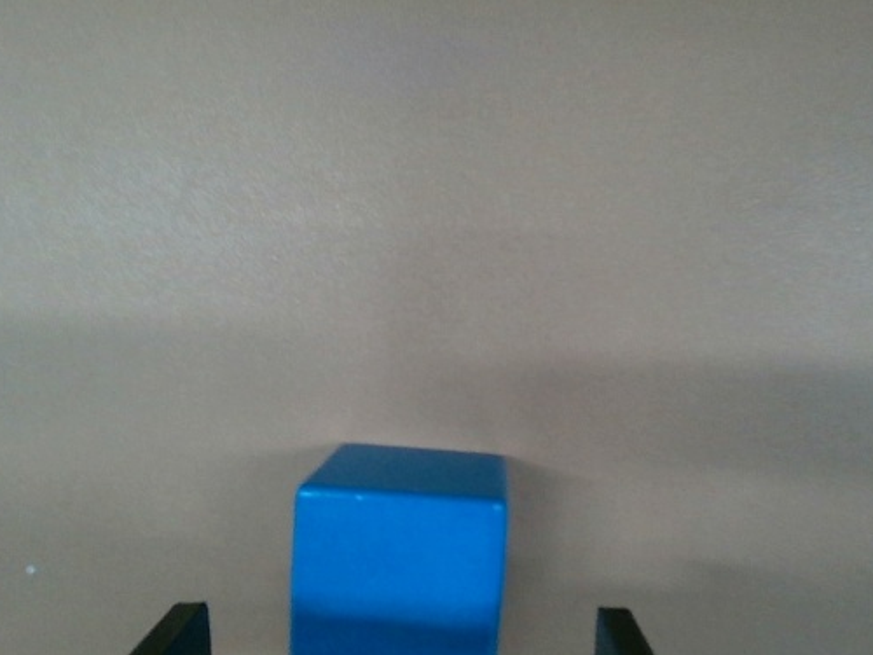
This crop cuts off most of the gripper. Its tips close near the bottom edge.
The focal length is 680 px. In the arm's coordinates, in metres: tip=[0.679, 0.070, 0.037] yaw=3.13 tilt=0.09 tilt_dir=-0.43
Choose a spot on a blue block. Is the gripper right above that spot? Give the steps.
Blue block: at (400, 570)
Spot straight below the gripper: (410, 626)
Offset right in the picture ≈ -0.001 m
Offset up in the picture ≈ 0.016 m
Picture right, in the arm's axes = (cos(yaw), sin(yaw)) = (cos(3.13), sin(3.13)) = (-1.000, 0.012)
Picture up, in the arm's axes = (-sin(yaw), cos(yaw)) = (-0.012, -1.000)
Move = offset right × picture right + offset up × picture up = -0.001 × (-1.000, 0.012) + 0.016 × (-0.012, -1.000) = (0.001, -0.016) m
New position = tip + move = (0.679, 0.070) + (0.001, -0.016) = (0.680, 0.054) m
Length of the move = √(0.001² + (-0.016)²) = 0.016 m
Lined up (within 0.02 m)? 0.016 < 0.02, so yes
